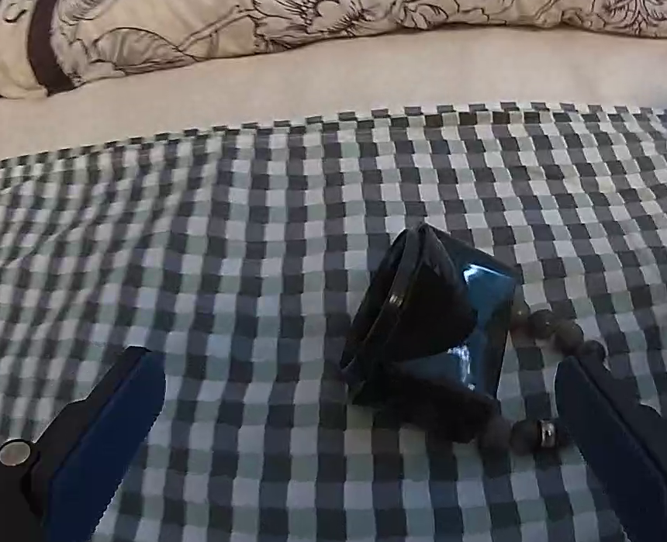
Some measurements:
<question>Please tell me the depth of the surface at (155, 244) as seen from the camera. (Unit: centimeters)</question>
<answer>21.9 centimeters.</answer>
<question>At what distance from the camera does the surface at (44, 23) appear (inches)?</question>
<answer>12.6 inches.</answer>
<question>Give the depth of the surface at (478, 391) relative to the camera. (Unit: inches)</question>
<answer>5.6 inches.</answer>
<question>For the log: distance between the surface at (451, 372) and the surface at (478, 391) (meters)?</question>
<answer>0.011 meters.</answer>
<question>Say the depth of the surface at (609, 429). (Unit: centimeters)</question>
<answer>8.0 centimeters.</answer>
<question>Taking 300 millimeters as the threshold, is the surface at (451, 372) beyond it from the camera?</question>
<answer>No.</answer>
